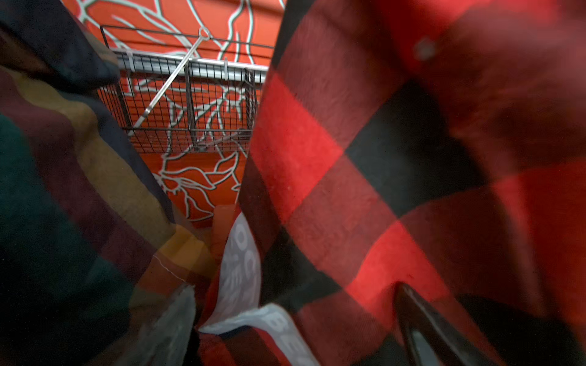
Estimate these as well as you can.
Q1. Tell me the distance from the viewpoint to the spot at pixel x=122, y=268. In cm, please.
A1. ~17 cm

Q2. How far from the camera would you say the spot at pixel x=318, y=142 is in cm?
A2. ~9 cm

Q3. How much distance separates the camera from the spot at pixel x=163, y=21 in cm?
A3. ~37 cm

